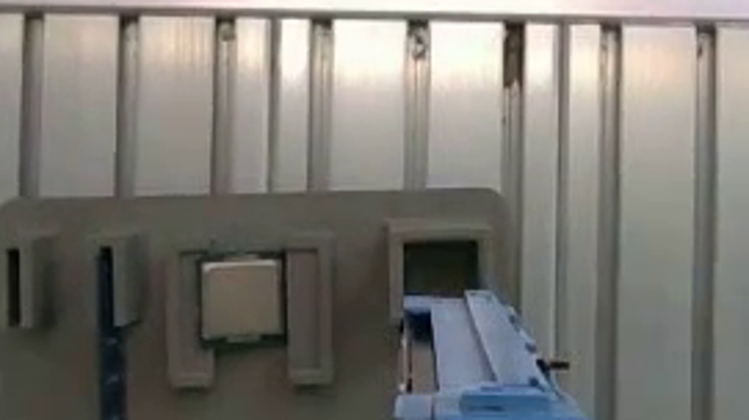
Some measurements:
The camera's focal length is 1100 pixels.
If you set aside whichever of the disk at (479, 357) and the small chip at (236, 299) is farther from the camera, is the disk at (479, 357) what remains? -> Yes.
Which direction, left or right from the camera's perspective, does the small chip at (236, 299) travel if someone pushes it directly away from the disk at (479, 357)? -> Left.
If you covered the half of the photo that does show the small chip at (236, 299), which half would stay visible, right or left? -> Right.
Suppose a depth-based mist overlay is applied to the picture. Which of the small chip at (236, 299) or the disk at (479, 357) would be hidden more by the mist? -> The small chip.
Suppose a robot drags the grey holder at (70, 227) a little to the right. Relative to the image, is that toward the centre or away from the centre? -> Toward the centre.
